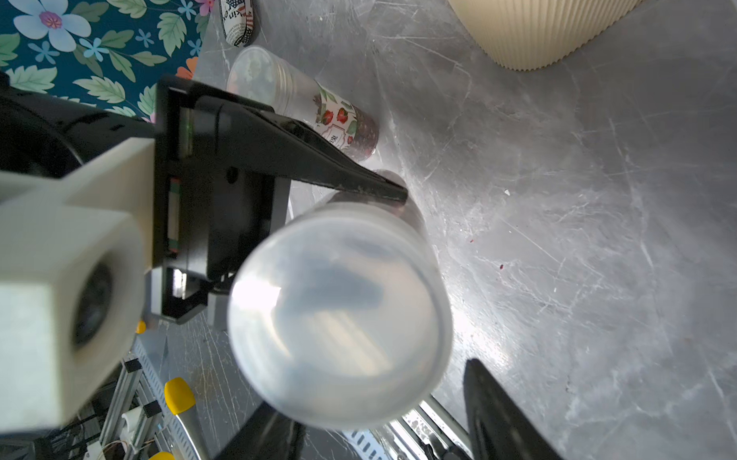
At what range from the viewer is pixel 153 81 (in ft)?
1.989

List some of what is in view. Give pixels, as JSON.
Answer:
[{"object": "lid", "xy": [341, 316]}]

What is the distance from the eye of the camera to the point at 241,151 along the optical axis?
0.374 feet

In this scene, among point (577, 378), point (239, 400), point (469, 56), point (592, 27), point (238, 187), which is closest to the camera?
point (238, 187)

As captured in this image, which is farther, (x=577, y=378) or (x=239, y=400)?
(x=239, y=400)

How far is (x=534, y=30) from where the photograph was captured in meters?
0.194

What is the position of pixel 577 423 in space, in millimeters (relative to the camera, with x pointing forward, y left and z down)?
(248, -197, 171)

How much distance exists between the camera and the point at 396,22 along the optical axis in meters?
0.340

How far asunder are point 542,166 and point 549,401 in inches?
8.57

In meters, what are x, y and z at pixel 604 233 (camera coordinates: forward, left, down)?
(0.235, -0.216, 0.003)

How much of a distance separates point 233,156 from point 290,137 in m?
0.025

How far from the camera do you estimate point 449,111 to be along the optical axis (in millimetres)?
306

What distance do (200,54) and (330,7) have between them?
35.0 cm

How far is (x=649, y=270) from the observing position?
0.721 ft

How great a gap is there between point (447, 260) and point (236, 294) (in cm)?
27.4

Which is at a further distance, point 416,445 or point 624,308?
point 416,445

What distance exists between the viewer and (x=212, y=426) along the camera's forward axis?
557 mm

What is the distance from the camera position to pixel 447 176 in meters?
0.307
